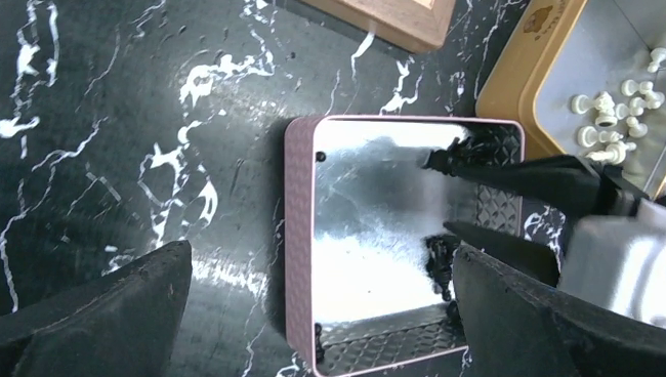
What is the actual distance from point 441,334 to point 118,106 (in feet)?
0.94

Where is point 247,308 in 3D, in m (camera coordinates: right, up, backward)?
(-0.060, -0.085, -0.308)

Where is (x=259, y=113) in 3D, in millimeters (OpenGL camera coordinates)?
(-49, 50, -296)

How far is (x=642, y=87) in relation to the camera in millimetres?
433

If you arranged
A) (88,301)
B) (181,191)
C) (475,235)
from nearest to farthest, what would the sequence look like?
(88,301) < (181,191) < (475,235)

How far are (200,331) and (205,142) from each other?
0.416ft

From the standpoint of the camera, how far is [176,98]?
27.3 cm

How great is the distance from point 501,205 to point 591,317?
0.928ft

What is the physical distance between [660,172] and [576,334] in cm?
42.6

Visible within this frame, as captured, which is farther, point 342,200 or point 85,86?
point 342,200

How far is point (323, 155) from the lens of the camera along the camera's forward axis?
11.88 inches

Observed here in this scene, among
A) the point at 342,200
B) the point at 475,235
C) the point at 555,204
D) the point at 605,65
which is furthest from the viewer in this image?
the point at 605,65

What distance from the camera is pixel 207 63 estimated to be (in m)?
0.28

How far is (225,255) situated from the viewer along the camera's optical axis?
297mm

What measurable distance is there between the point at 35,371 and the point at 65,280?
0.728 feet

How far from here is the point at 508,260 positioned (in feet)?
0.88

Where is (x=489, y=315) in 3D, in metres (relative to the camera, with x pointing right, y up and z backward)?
(0.041, -0.033, -0.115)

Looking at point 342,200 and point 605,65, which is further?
point 605,65

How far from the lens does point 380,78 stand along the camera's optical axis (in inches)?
13.04

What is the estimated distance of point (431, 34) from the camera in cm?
31.6

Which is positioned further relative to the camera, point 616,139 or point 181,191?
point 616,139

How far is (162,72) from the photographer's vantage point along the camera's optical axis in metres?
0.27

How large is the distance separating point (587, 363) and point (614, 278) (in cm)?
10.7
